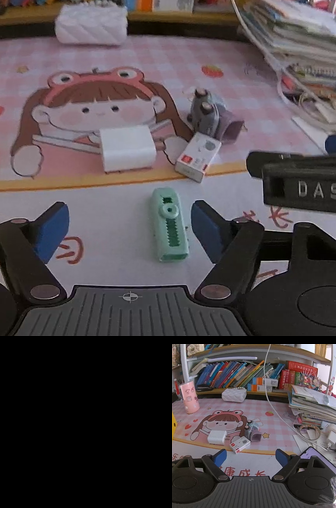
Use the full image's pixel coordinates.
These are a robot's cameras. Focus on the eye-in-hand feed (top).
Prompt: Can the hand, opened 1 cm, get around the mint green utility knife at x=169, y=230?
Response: nope

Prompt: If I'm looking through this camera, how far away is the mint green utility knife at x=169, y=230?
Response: roughly 22.2 cm

